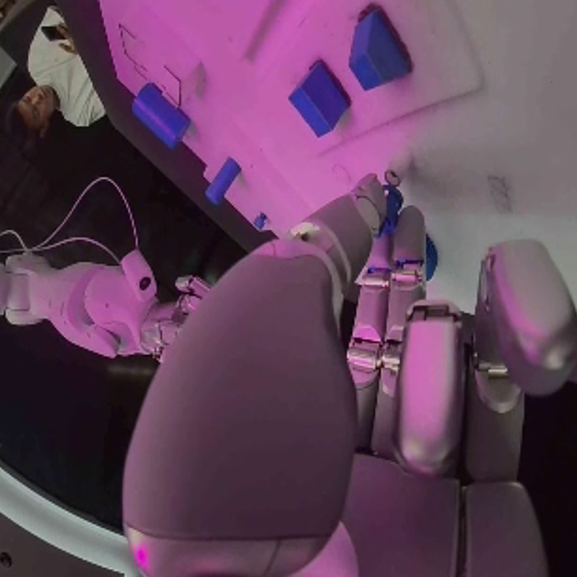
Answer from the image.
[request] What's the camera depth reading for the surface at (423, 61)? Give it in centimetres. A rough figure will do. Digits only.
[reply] 7
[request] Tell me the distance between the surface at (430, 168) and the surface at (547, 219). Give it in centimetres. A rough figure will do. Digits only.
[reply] 6
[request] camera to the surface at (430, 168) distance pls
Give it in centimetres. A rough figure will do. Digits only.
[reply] 11
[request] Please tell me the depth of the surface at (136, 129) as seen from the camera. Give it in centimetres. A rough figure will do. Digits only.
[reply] 50
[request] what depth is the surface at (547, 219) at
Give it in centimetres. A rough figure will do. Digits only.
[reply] 7
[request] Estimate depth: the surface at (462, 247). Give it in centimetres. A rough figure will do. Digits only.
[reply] 13
